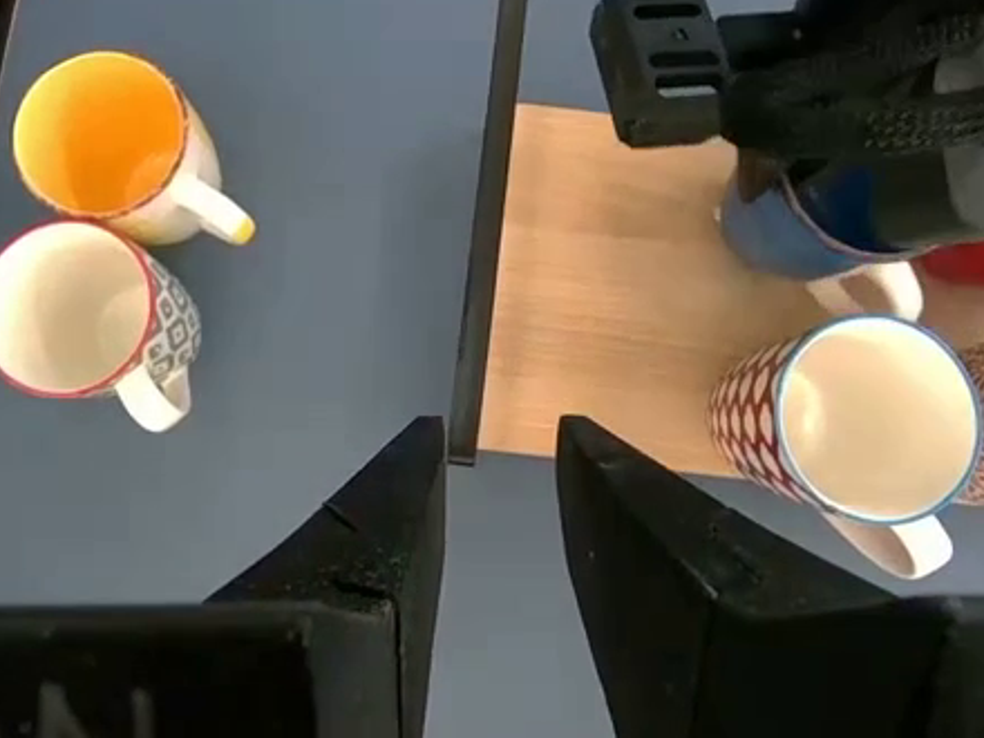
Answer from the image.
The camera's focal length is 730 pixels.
> Before grasping the white blue-rimmed mug located at (846, 417), should you move the gripper right?
Yes
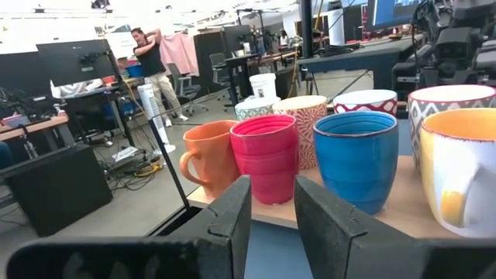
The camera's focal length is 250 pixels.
> Before grasping the wooden tray located at (407, 213), should you move the gripper right?
Yes
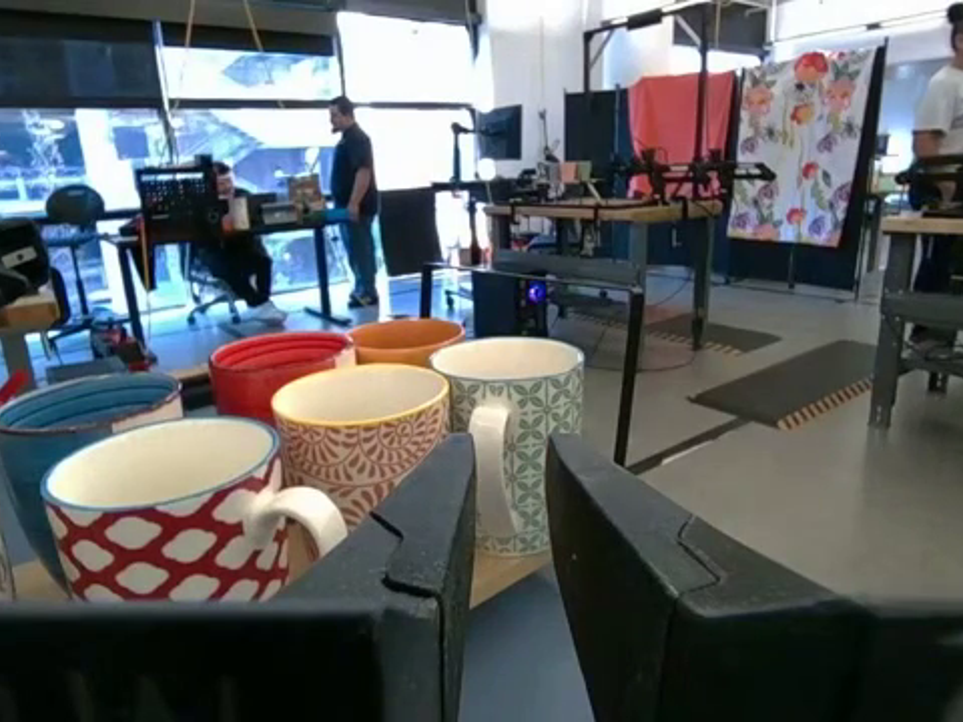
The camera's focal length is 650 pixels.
> Before grasping the blue-rimmed patterned mug located at (27, 420), should you move the gripper right?
No
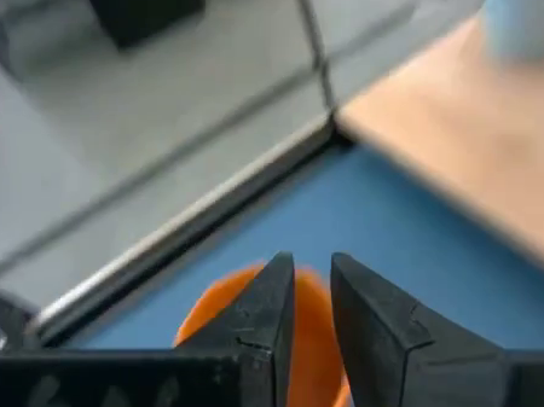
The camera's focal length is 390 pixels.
> Before grasping the mug located at (537, 10), should you move the gripper right?
Yes
